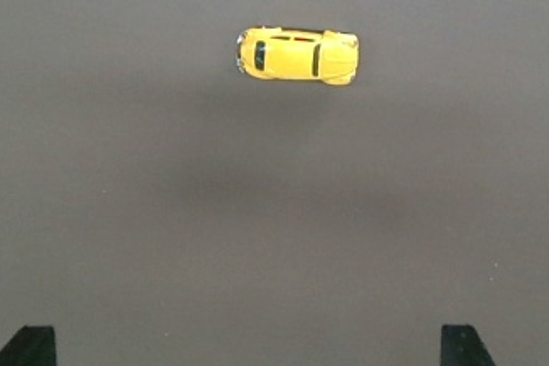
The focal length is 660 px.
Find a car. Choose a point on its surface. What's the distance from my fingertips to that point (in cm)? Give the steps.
Where the fingertips would meet: at (250, 335), depth ≈ 16.4 cm
Car: at (273, 54), depth ≈ 57.3 cm
Forward = object depth − fingertip depth = 57.3 − 16.4 = 40.9 cm
Right of the fingertips ≈ -0.5 cm
Down from the fingertips ≈ -9.2 cm
Straight-line distance = √(forward² + right² + down²) = √(40.9² + (-0.5)² + (-9.2)²) = 41.9 cm
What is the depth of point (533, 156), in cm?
61.3
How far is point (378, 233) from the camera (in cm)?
63.8
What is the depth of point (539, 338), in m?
0.652
